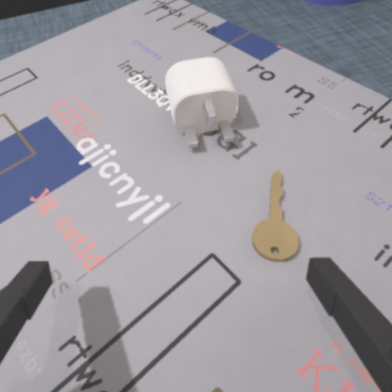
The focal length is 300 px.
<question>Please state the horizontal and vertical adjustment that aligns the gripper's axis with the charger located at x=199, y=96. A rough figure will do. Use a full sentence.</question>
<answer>The horizontal and vertical correction to target the charger located at x=199, y=96 is 12 mm to the right and 62 mm up.</answer>
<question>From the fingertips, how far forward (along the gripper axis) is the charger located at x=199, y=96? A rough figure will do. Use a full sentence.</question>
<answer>Moving straight along its axis, the tool tip reaches the level of the charger located at x=199, y=96 after 77 mm.</answer>
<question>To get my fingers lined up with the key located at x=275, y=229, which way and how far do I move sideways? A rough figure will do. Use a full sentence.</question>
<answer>To line the gripper up with the key located at x=275, y=229, it needs to move 48 mm to the right.</answer>
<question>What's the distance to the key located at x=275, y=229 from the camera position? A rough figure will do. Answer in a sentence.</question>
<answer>The distance from the camera to the key located at x=275, y=229 comes out to 148 mm.</answer>
